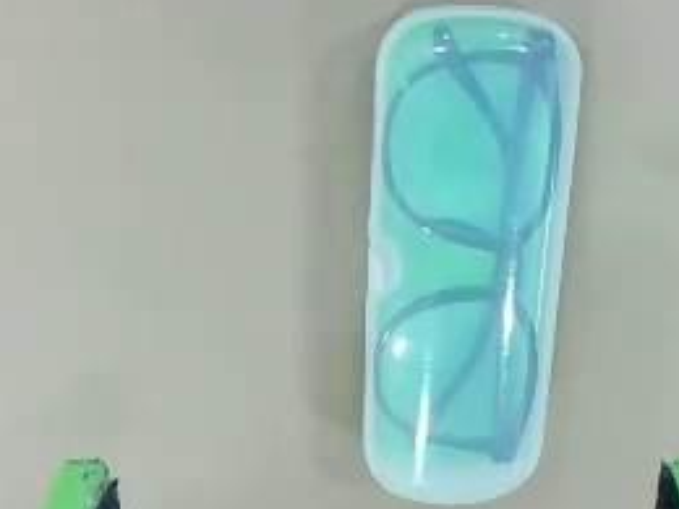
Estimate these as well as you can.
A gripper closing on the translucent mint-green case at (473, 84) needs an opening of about 5.7 centimeters.
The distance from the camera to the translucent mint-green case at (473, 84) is 26.7 centimeters.
